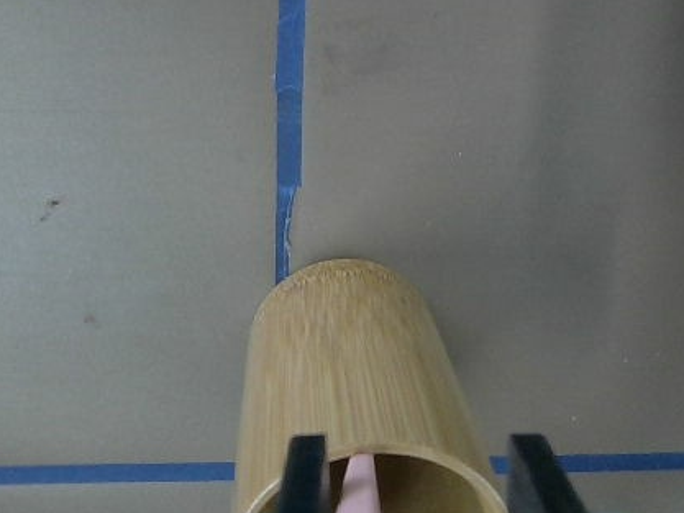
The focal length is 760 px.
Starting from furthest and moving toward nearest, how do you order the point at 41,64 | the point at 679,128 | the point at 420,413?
the point at 679,128, the point at 41,64, the point at 420,413

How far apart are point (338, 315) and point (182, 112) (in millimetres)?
99

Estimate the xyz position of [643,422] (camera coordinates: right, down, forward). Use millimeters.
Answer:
(142, 78, 361)

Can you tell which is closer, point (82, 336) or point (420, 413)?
point (420, 413)

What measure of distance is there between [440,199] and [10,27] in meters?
0.177

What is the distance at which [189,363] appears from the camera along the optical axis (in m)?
0.336

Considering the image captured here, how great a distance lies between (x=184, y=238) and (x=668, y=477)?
0.258 m

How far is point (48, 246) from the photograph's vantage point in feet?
1.025

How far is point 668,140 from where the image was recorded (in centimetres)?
30.8

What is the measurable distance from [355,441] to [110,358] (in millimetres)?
162

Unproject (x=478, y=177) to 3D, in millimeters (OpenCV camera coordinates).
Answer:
(56, -32, 310)

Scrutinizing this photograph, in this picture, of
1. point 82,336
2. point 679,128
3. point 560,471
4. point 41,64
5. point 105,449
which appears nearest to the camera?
point 560,471

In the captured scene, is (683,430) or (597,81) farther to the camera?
(683,430)

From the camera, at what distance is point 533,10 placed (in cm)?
28.5

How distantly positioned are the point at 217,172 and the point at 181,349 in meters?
0.082

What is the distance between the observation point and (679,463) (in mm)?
372

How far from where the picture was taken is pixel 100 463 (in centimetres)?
35.4

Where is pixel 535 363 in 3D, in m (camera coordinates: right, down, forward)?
(0.087, 0.048, 0.346)

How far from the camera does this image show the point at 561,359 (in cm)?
34.6

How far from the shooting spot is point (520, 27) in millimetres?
287

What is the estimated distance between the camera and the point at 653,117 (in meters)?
0.304

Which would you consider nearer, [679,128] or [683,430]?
[679,128]

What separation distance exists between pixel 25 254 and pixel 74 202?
0.031 m
